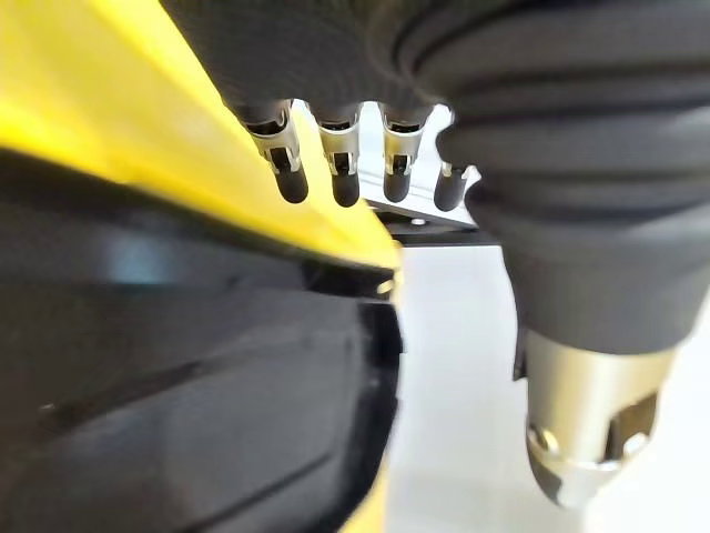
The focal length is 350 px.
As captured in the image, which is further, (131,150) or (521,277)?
(131,150)

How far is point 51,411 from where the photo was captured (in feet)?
0.411

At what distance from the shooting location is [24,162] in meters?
0.109

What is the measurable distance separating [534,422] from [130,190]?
18.5cm

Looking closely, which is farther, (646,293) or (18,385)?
(18,385)

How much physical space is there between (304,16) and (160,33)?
4.39 inches

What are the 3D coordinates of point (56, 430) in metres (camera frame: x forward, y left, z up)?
(0.127, 0.113, -0.053)

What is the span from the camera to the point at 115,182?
0.138 m

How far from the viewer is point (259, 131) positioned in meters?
0.117

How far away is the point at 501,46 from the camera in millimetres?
50

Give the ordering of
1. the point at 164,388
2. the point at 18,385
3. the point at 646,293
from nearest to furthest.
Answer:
the point at 646,293
the point at 18,385
the point at 164,388

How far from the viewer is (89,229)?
131 millimetres

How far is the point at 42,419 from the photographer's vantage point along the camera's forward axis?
12.3 cm

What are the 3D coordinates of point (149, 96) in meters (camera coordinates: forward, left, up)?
(0.139, 0.085, 0.076)

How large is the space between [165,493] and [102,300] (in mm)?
98

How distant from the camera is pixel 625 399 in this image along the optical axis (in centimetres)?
10.5

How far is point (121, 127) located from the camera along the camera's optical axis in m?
0.135

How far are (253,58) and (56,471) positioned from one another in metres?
0.156

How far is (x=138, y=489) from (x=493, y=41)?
0.202 m

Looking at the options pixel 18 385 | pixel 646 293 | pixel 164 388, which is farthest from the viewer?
pixel 164 388

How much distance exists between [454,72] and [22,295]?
143 millimetres

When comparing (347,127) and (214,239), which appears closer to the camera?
(347,127)

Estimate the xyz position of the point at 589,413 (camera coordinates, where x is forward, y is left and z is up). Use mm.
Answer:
(111, -72, -41)
